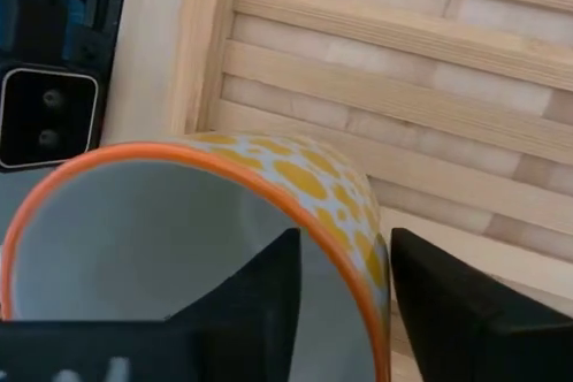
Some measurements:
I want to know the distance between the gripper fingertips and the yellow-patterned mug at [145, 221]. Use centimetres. Roughly 6.6 cm.
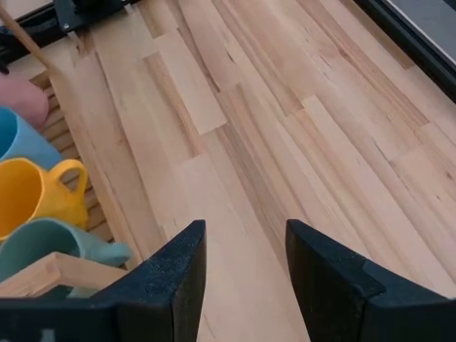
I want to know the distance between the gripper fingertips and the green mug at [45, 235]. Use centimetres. Roughly 27.3 cm.
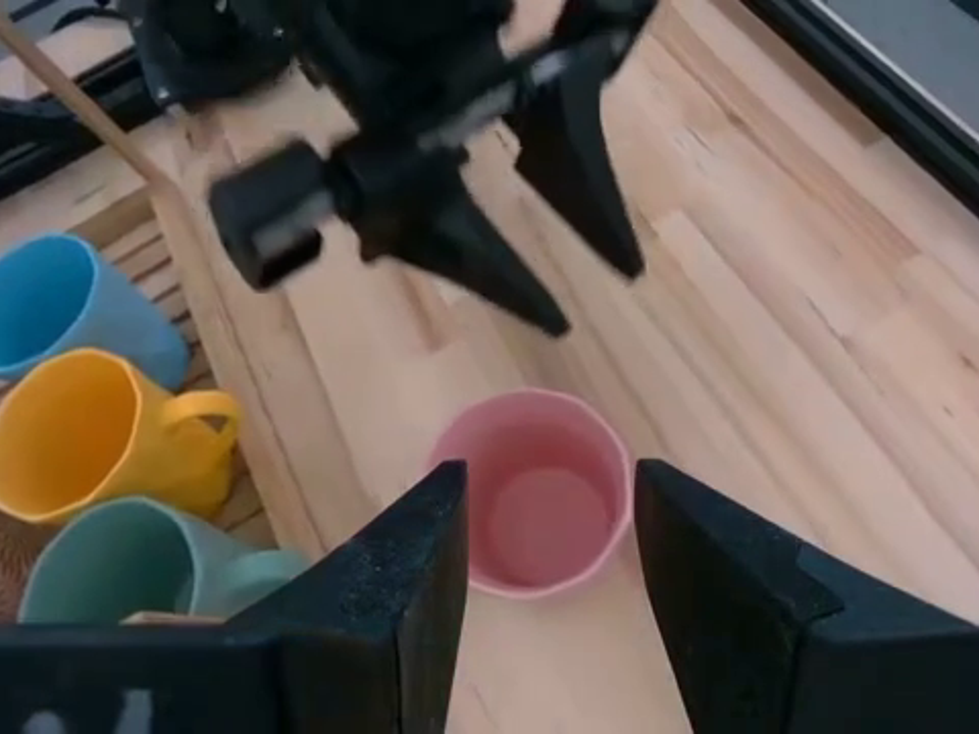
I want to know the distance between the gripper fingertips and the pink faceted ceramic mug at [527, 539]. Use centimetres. Roughly 25.2 cm.
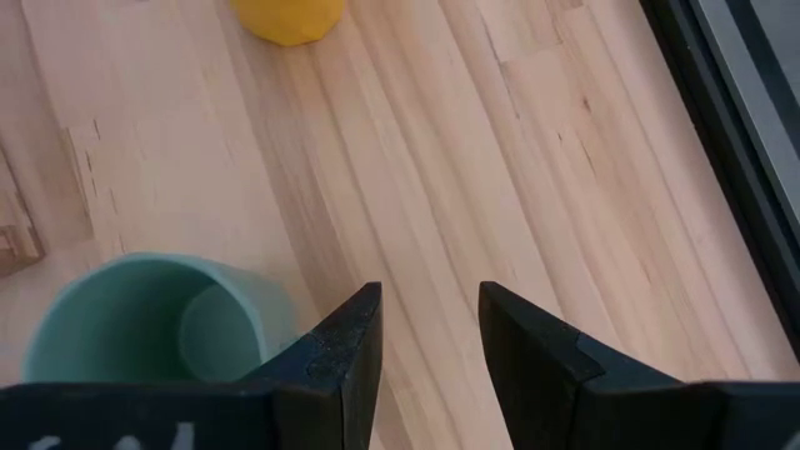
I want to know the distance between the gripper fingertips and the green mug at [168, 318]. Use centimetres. Roughly 17.6 cm.
